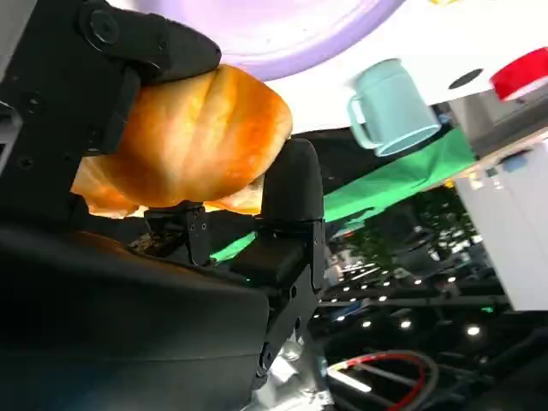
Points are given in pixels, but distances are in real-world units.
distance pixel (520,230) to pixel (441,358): 1.4 metres
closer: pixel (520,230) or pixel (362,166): pixel (362,166)
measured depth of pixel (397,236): 2.2 metres
